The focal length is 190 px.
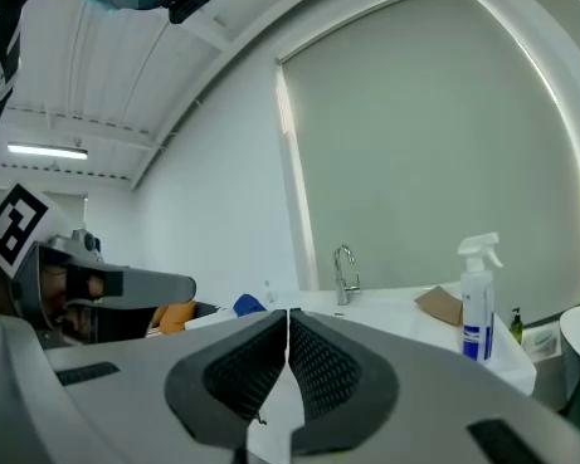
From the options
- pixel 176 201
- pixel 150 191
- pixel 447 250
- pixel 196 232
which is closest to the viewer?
pixel 447 250

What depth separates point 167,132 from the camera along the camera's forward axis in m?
2.068

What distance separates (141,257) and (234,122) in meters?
3.315

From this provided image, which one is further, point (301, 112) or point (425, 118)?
point (301, 112)

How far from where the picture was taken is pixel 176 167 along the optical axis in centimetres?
199.3

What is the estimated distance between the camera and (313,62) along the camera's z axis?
42.13 inches

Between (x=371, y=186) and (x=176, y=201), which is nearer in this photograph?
(x=371, y=186)

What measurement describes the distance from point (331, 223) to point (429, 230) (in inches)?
19.97

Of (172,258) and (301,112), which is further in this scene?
(172,258)

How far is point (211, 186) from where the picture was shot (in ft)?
4.861

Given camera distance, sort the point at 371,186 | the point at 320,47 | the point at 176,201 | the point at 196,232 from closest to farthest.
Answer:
the point at 371,186
the point at 320,47
the point at 196,232
the point at 176,201

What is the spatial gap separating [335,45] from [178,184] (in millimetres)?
2059

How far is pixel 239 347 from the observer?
7.0cm

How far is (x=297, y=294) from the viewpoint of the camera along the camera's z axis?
957mm

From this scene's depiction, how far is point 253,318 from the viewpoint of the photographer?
0.100 metres

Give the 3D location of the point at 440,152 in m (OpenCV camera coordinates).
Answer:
(0.720, -0.363, 0.703)

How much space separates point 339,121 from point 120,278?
120.4 centimetres

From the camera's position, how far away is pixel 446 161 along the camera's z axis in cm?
69.4

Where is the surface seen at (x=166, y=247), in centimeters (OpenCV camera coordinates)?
(-156.5, 21.3, 214.4)

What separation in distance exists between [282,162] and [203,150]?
1.041 m

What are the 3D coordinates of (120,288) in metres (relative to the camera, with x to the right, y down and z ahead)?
(-0.127, 0.045, 0.111)

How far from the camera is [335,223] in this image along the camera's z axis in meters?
1.035

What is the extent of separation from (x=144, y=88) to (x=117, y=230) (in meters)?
2.805
